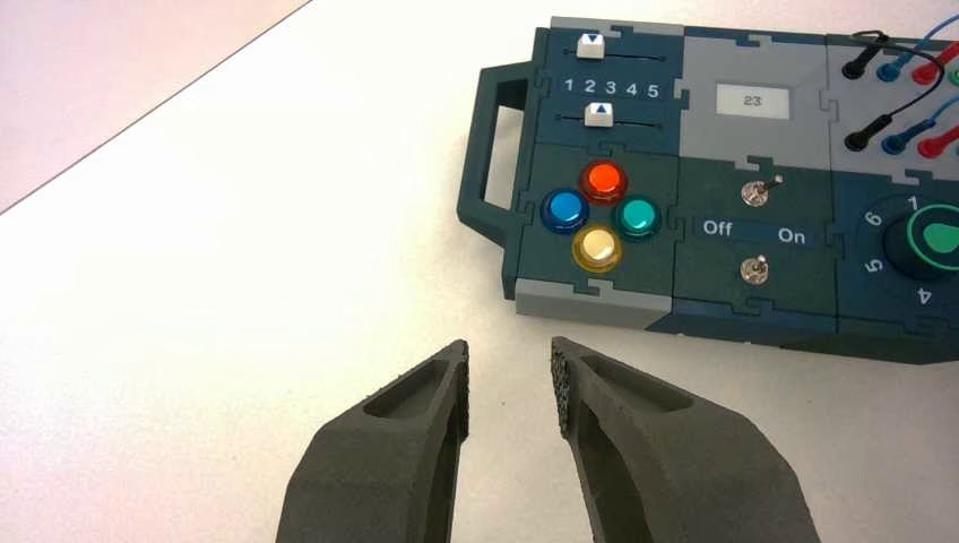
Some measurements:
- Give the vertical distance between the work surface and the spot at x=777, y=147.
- ~88 mm
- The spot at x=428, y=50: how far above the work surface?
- ~0 mm
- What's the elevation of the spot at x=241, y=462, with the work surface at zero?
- ~0 mm
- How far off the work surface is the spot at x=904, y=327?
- ~88 mm
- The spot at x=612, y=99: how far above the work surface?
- ~89 mm
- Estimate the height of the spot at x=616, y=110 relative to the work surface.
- ~89 mm
